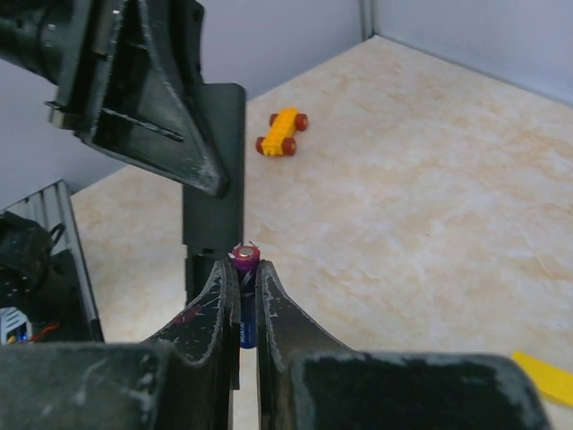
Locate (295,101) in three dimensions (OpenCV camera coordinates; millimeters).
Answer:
(15, -213, 732)

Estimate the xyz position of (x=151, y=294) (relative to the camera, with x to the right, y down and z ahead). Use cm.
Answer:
(-17.7, 10.4, 49.6)

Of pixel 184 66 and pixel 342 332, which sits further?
pixel 342 332

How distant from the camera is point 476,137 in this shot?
0.57 m

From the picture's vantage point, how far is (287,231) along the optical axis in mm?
521

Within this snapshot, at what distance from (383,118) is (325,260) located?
29.0 centimetres

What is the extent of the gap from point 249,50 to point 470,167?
1.577ft

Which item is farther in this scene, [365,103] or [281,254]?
[365,103]

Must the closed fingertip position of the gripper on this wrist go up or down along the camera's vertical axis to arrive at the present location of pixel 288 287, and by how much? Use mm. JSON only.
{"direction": "down", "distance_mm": 64}

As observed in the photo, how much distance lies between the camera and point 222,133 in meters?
0.21

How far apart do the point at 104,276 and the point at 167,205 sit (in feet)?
0.47

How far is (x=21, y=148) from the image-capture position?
0.65 m

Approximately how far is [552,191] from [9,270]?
2.082 feet

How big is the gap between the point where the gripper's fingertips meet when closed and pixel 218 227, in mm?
80

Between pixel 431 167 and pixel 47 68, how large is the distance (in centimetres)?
47.2

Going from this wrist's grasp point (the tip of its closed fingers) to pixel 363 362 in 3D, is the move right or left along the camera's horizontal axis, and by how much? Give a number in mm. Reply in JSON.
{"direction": "right", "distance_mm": 21}

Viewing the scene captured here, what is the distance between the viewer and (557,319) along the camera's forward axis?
0.38m

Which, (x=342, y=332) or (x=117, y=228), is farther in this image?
(x=117, y=228)

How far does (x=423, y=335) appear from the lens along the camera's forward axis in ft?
1.30

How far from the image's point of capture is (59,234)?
1.972 feet

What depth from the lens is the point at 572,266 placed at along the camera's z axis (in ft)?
1.36

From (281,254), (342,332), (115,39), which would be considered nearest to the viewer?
(115,39)

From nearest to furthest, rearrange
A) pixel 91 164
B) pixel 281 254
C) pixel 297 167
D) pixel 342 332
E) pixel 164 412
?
1. pixel 164 412
2. pixel 342 332
3. pixel 281 254
4. pixel 297 167
5. pixel 91 164

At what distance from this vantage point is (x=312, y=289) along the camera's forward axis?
454 mm

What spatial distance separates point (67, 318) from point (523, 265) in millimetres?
545

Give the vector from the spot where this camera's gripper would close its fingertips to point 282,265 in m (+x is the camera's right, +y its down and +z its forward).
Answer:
(0.009, 0.042, 0.338)

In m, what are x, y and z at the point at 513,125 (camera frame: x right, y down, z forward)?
(0.322, -0.127, 0.572)
